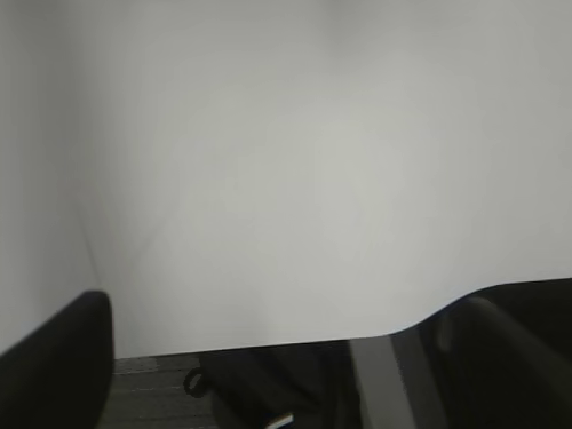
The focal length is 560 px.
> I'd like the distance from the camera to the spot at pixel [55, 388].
approximately 0.083 meters
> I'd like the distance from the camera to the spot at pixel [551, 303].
approximately 0.274 meters
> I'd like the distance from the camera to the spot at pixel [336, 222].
approximately 0.263 meters
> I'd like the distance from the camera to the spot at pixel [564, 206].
approximately 0.255 meters
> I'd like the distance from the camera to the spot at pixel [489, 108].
approximately 0.238 meters
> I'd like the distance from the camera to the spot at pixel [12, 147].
approximately 0.253 meters
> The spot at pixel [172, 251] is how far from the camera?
approximately 0.272 meters
